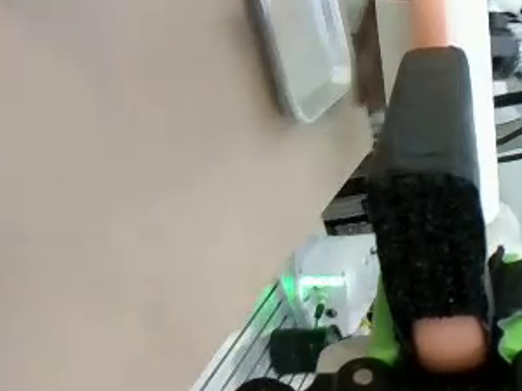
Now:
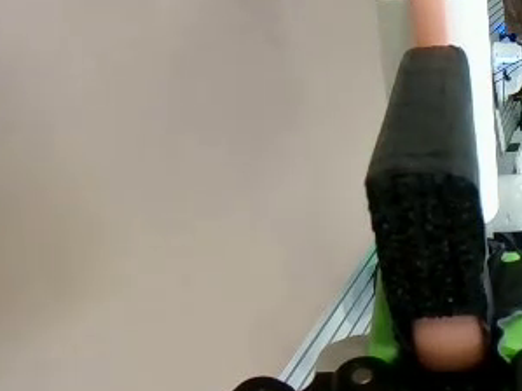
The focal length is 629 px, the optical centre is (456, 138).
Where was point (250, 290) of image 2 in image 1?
[74, 387]
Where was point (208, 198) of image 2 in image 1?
[10, 283]
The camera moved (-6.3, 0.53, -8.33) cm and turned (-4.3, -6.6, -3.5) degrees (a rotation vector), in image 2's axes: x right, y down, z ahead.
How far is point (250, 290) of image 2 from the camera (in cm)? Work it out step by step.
Same point in image 1: (74, 387)
Lens distortion: too large to triangulate
Depth by eye ~ 47.8 cm
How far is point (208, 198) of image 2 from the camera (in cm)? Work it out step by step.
Same point in image 1: (10, 283)
Lens distortion: too large to triangulate
Depth by eye ~ 44.0 cm
